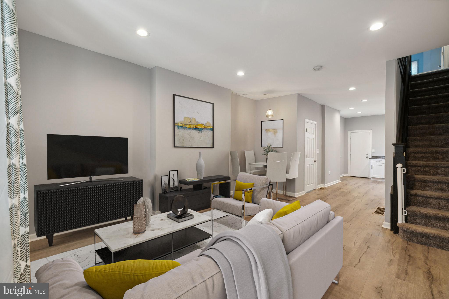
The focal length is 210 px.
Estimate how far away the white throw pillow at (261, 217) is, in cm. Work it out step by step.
Opposite edges: (246, 224), (272, 213)
Actual size: about 22.2 cm
Size in the image = sqrt((272 - 246)^2 + (224 - 213)^2) = 28 px
Depth = focal length * actual size / size in the image = 210 * 22.2 / 28 = 166.5 cm
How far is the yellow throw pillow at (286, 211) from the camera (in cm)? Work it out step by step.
Opposite edges: (272, 218), (300, 204)
Actual size: about 25.7 cm
Size in the image = sqrt((300 - 272)^2 + (218 - 204)^2) = 31 px
Depth = focal length * actual size / size in the image = 210 * 25.7 / 31 = 174.1 cm
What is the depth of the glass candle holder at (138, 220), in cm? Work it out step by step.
Opposite edges: (139, 203), (139, 233)
Actual size: about 29.6 cm
Size in the image = 233 - 203 = 30 px
Depth = focal length * actual size / size in the image = 210 * 29.6 / 30 = 207.2 cm
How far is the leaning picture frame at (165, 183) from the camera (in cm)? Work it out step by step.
Opposite edges: (164, 175), (166, 193)
Actual size: about 32.2 cm
Size in the image = sqrt((166 - 164)^2 + (193 - 175)^2) = 18 px
Depth = focal length * actual size / size in the image = 210 * 32.2 / 18 = 375.7 cm
